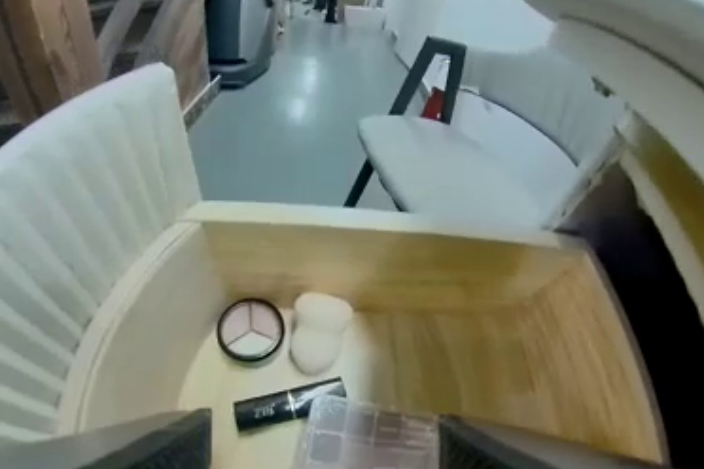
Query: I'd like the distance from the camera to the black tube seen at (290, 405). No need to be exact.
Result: 18 cm.
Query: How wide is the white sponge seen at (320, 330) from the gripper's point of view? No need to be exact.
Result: 4 cm.
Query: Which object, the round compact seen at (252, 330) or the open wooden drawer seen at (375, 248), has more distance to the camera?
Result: The round compact.
